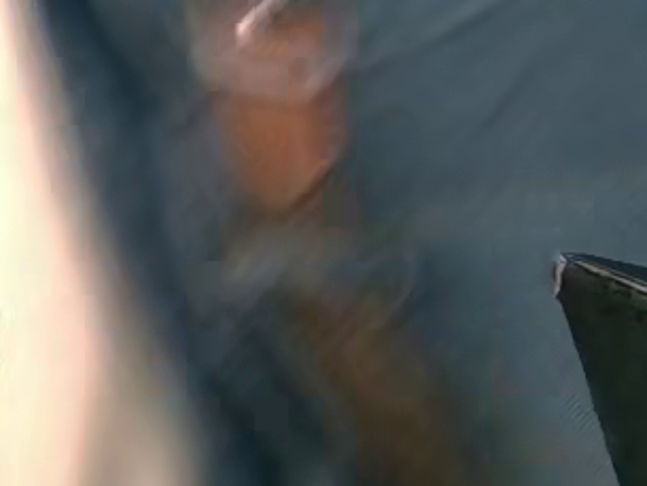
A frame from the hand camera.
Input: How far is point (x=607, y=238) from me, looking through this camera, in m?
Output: 0.200m from the camera.
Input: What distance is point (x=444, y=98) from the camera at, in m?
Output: It's about 0.226m away.
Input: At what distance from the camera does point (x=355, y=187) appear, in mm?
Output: Approximately 221mm.
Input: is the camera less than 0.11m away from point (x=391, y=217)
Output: no
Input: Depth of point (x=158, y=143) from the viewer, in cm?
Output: Looks like 24.2cm.
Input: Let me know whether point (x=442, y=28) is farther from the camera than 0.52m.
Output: no
